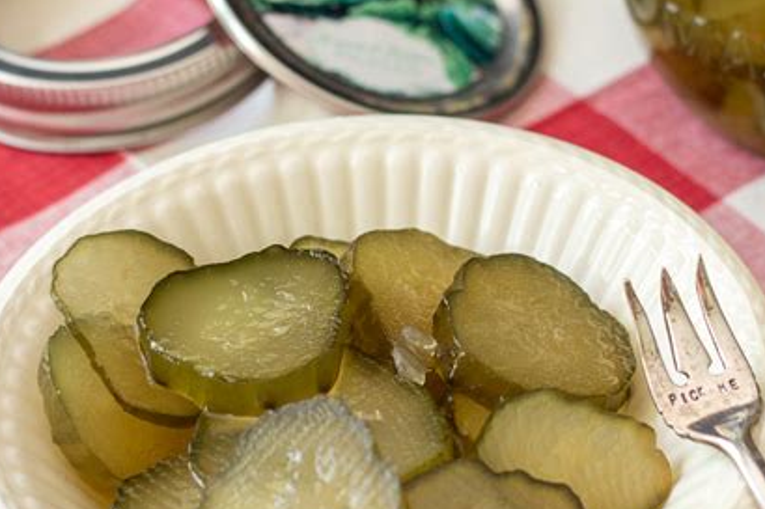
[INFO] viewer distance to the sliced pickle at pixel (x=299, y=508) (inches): 17.7
